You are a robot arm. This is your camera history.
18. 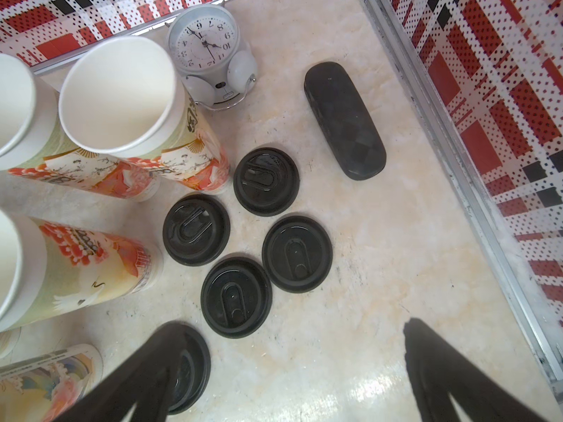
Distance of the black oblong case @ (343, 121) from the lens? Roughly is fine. About 295 mm from the camera.
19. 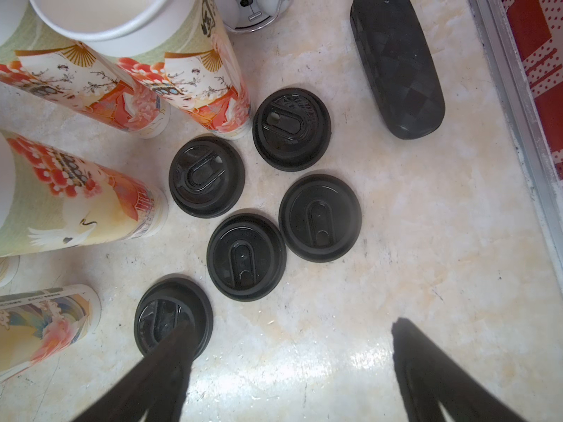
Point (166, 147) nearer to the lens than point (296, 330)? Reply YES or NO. NO.
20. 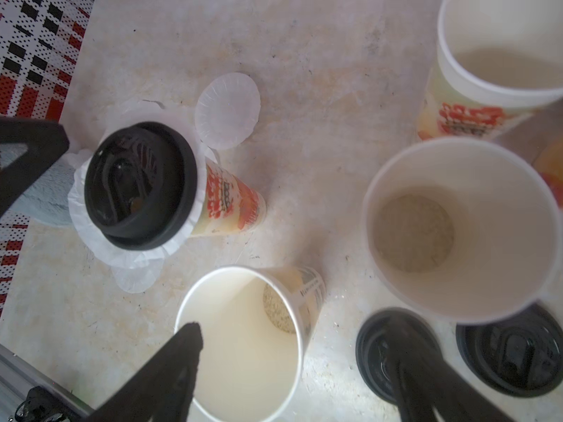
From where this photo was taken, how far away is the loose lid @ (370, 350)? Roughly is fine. That's 259 mm.
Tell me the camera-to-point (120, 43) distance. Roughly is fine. Roughly 486 mm.
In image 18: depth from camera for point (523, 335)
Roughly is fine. About 260 mm from the camera.
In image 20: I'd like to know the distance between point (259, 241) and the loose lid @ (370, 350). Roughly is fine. Estimated: 182 mm.
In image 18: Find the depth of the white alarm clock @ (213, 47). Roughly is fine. The white alarm clock @ (213, 47) sits about 329 mm away.
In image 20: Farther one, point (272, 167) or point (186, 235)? It would be point (272, 167).
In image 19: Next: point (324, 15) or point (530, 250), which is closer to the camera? The closer one is point (530, 250).
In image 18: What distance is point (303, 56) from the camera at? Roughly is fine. It's 362 mm away.
